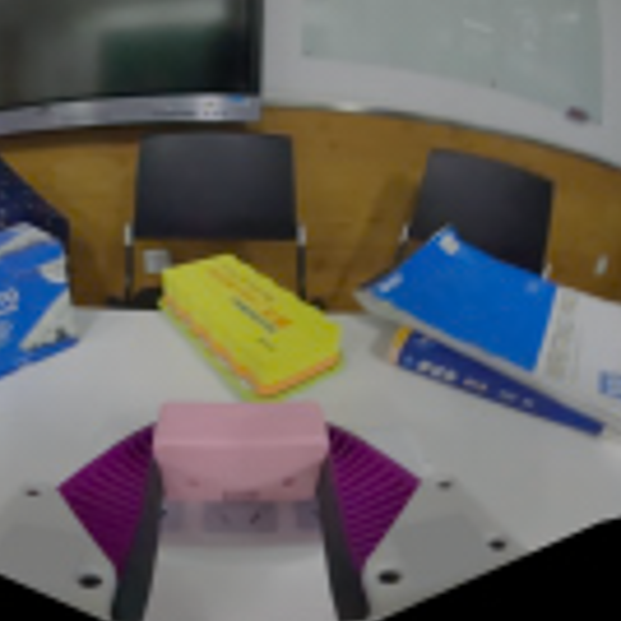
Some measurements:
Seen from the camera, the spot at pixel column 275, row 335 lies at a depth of 28.5 cm.
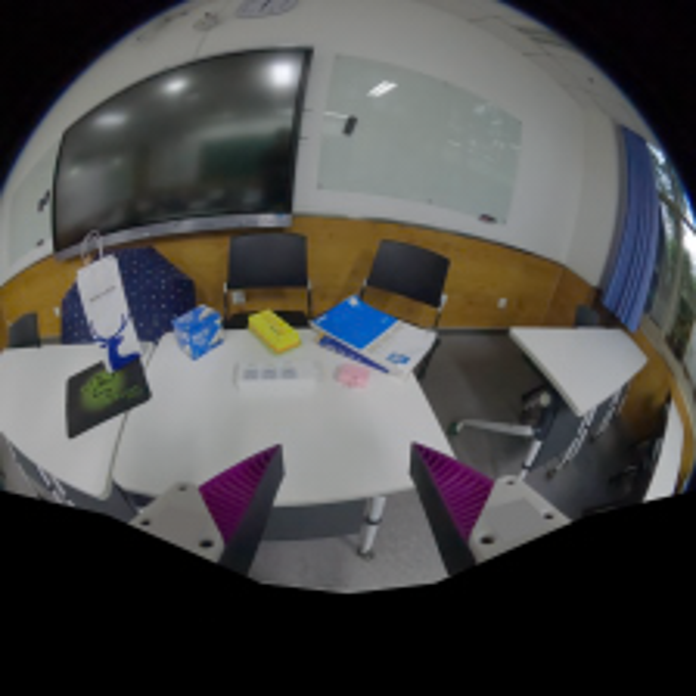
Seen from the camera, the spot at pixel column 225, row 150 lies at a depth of 103.3 cm.
